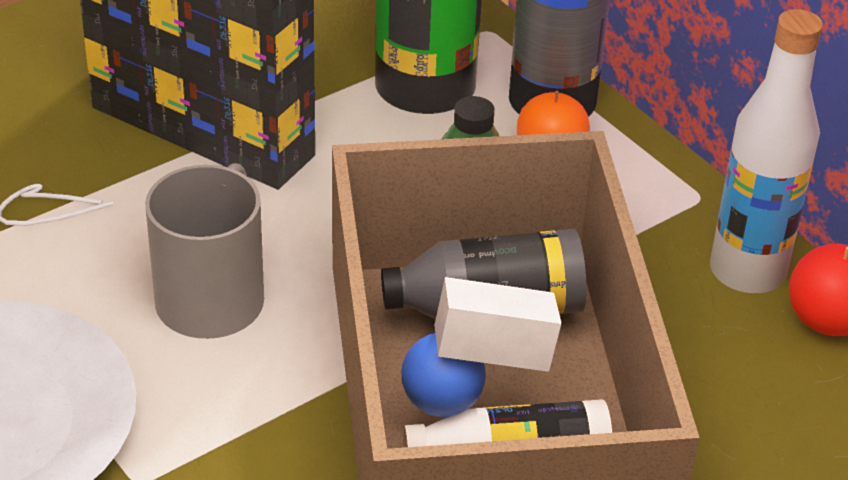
Who's farther from the camera here, point (514, 79) or the ball @ (440, 380)?
point (514, 79)
Who's farther from the camera here, the block @ (497, 324) or point (322, 242)?
point (322, 242)
Who's farther from the camera here, point (824, 76) or point (281, 357)?
point (824, 76)
Who's farther from the camera here, point (501, 322) or point (136, 138)?
point (136, 138)
Give me the depth of the mug @ (210, 267).
125cm
